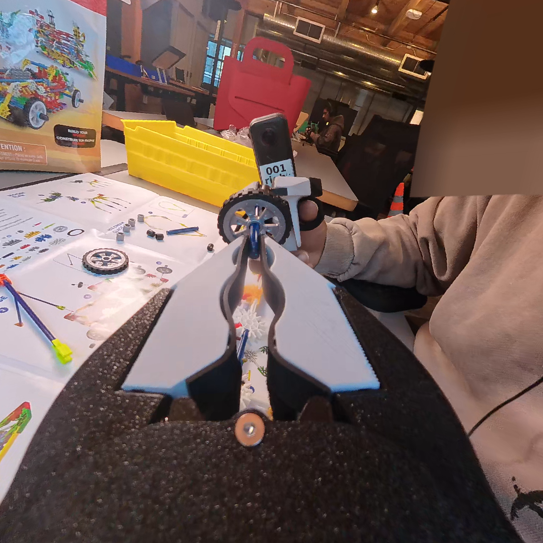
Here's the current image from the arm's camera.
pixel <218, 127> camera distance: 101.1 cm
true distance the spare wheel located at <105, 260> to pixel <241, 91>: 92.6 cm
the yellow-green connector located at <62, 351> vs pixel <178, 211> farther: pixel <178, 211>
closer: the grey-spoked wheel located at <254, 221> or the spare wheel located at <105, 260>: the grey-spoked wheel
